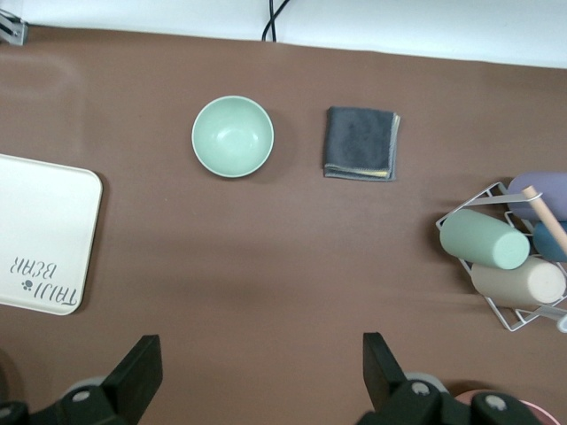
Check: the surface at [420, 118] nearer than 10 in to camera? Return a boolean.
False
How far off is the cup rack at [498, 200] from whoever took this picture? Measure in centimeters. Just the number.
50.7
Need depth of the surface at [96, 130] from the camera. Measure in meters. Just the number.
0.623
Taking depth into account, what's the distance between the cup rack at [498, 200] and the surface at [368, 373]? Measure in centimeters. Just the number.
47.1
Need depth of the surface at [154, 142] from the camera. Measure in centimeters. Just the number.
61.8
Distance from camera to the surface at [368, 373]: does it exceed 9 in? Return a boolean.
False
